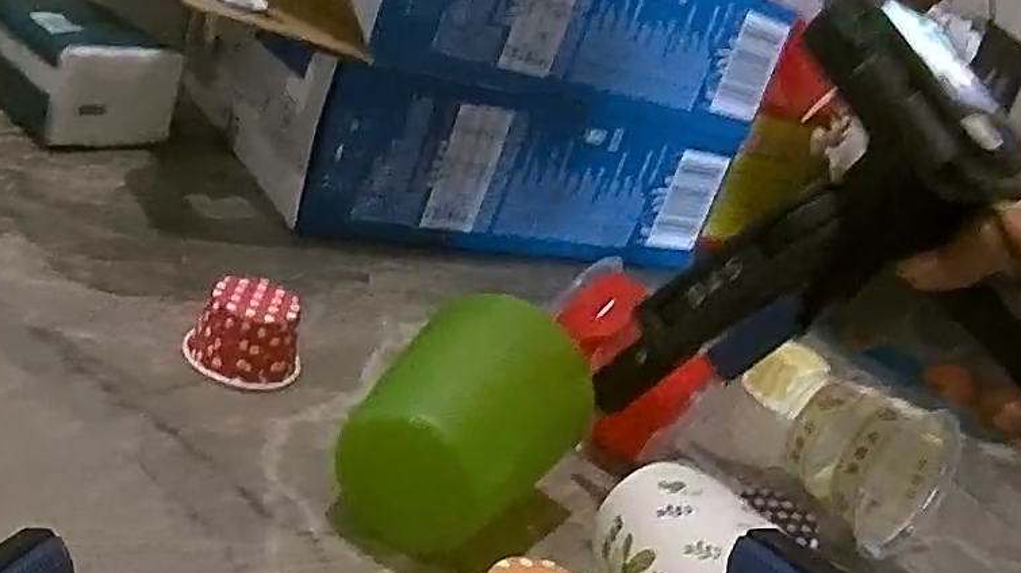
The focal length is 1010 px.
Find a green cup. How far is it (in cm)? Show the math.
Pixel: (483, 400)
Edge pixels: (358, 528), (559, 326)
Apparent span = √((559 - 358)² + (528 - 326)²) = 285 px
Actual span ≈ 10.3 cm
Distance from the camera = focal length · actual span / apparent span = 1010 · 10.3 / 285 = 36.5 cm
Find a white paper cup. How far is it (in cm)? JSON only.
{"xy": [671, 522], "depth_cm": 31.3}
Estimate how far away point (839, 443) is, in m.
0.426
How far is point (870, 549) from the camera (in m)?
0.424
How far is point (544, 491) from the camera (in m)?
0.402
